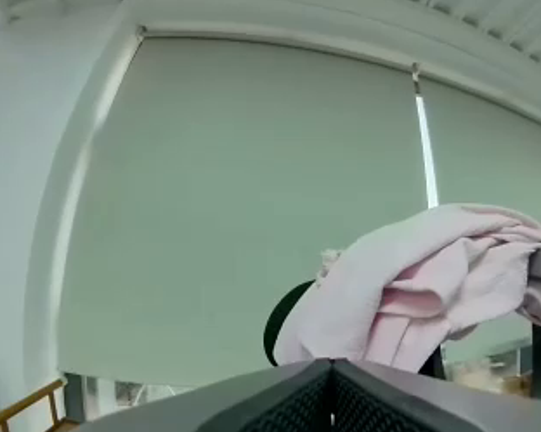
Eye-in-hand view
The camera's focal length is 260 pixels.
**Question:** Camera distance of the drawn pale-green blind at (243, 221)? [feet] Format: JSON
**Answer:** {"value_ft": 3.8}

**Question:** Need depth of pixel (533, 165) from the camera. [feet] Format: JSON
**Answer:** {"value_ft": 4.5}

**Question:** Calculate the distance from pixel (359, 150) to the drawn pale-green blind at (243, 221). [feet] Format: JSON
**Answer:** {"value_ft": 2.3}

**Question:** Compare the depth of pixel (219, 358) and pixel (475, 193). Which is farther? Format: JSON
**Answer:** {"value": "pixel (475, 193)"}

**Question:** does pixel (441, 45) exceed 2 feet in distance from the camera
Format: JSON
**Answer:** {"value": true}

